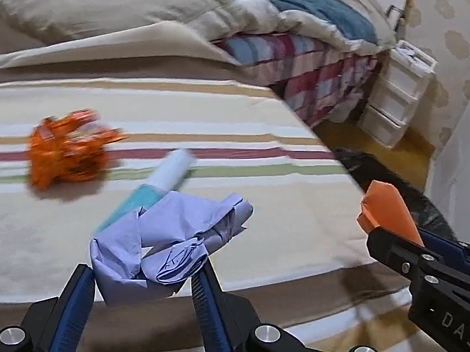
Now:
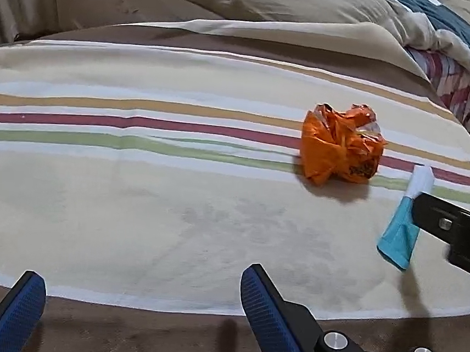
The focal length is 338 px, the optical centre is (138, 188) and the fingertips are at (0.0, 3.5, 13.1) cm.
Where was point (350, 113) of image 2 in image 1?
[63, 120]
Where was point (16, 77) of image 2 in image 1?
out of view
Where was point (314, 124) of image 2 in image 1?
[38, 136]
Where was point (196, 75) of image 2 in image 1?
out of view
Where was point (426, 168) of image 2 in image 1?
[181, 151]
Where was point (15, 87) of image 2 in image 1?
out of view
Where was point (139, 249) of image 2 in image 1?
out of view
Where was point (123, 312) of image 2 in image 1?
out of view
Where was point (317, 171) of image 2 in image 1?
[37, 178]
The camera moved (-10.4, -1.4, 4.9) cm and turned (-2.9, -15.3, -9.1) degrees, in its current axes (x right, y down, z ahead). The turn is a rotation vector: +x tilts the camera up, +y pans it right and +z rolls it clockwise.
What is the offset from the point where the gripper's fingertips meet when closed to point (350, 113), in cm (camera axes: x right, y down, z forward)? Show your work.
Same point in image 1: (63, 120)
Lens distortion: too large to triangulate
Depth by eye: about 16.4 cm
Right of the camera: about 12.2 cm
Down from the camera: about -4.4 cm
Offset = (right, down, depth) - fingertips = (12.2, -4.4, 16.4) - (0.0, 3.5, 13.1) = (12.2, -7.9, 3.3) cm
Between the fingers? no
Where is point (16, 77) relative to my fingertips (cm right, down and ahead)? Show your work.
Same point in image 1: out of view, so can't triangulate
Depth by eye: about 25.4 cm
Right of the camera: about -10.1 cm
Down from the camera: about -9.2 cm
Offset = (right, down, depth) - fingertips = (-10.1, -9.2, 25.4) - (0.0, 3.5, 13.1) = (-10.1, -12.7, 12.3) cm
Between the fingers? no
